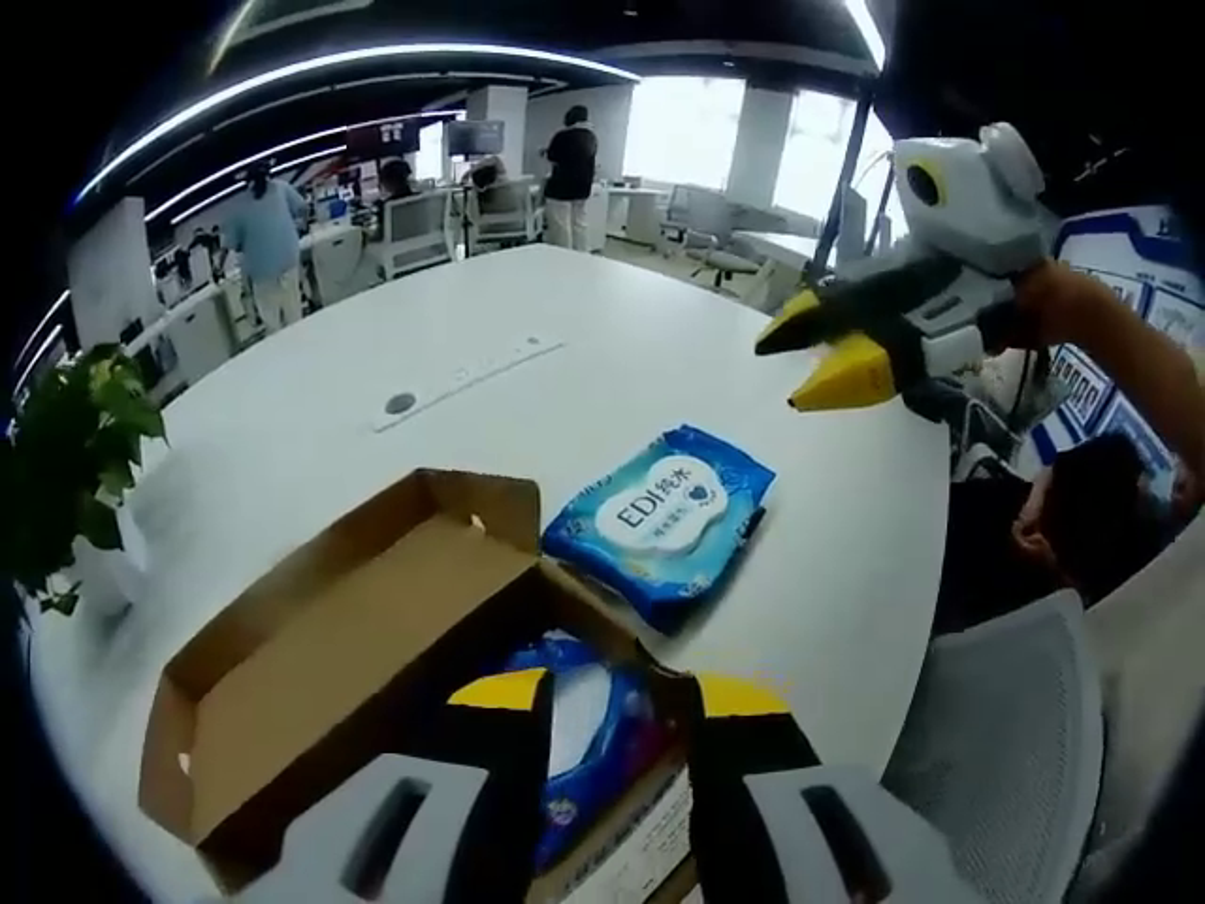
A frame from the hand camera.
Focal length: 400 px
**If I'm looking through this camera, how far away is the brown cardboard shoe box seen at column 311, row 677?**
Approximately 5.8 inches.

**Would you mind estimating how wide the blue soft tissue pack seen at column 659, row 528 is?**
I'd put it at 4.5 inches.

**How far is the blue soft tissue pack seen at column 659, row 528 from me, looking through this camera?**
Maybe 10.7 inches.

